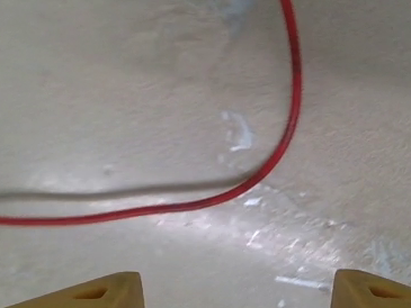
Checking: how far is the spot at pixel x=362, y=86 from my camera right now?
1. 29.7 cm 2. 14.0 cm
2. 14.0 cm
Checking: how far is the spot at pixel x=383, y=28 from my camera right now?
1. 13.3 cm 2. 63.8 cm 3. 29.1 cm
1. 13.3 cm
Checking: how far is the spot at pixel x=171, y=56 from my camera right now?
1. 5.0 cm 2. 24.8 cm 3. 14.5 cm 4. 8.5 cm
3. 14.5 cm
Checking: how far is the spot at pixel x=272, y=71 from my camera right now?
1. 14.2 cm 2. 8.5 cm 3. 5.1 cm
1. 14.2 cm
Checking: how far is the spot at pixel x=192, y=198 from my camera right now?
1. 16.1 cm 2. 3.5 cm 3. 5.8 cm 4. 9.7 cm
1. 16.1 cm
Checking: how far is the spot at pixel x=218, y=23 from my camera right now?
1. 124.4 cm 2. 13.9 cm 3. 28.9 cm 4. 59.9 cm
2. 13.9 cm
